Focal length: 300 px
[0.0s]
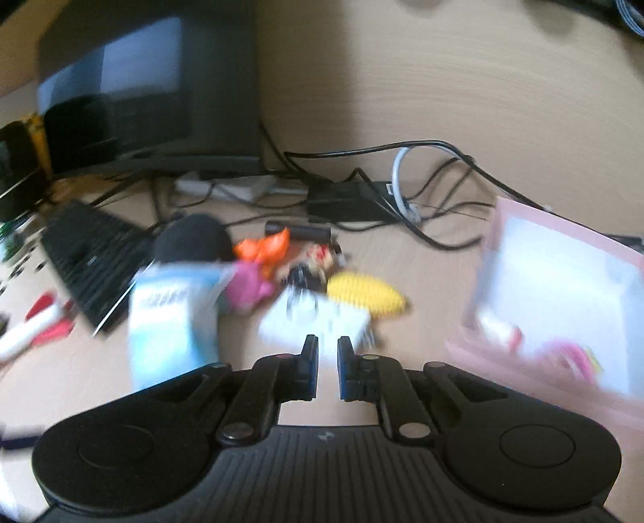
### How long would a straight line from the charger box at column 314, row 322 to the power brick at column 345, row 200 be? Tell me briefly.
Best guess: 17.4 cm.

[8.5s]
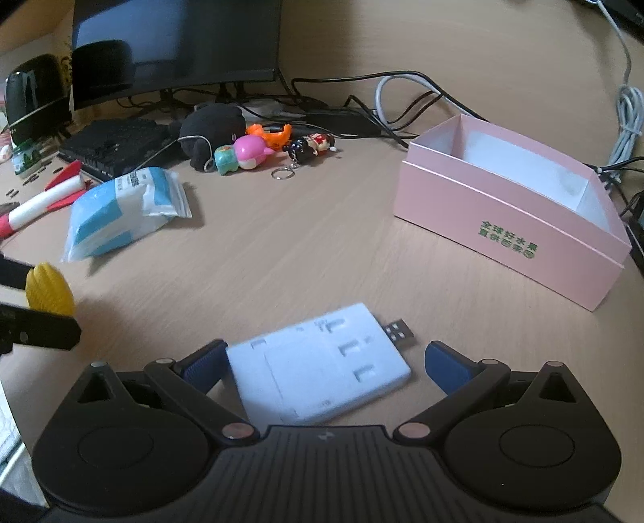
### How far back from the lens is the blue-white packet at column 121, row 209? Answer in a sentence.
That's 20.0 cm.

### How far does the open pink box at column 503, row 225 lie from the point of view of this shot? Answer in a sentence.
The depth is 19.3 cm.

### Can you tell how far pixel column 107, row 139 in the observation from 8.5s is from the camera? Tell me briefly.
About 35.0 cm.

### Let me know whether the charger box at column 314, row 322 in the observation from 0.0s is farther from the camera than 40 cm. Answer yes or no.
no

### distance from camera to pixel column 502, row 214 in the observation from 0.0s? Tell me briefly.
27.2 cm, roughly.

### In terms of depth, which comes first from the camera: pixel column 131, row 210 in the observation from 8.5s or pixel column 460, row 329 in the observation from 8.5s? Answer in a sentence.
That's pixel column 460, row 329 in the observation from 8.5s.

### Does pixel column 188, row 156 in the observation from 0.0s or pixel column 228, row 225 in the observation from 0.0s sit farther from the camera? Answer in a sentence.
Pixel column 228, row 225 in the observation from 0.0s is the more distant one.

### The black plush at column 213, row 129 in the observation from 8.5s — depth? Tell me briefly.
Depth: 29.6 cm.

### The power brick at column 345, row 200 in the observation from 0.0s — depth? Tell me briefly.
Maybe 35.1 cm.

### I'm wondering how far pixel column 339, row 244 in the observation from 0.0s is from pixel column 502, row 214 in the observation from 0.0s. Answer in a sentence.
I get 18.4 cm.

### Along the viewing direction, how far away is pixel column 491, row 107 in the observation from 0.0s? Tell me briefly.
Around 25.9 cm.

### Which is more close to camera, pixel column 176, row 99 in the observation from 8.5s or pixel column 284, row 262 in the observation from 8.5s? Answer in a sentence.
Pixel column 284, row 262 in the observation from 8.5s is the nearer one.

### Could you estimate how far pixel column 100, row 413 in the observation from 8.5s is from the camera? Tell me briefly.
Somewhere near 4.8 cm.

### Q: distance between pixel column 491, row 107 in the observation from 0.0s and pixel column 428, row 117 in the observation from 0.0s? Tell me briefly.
7.7 cm

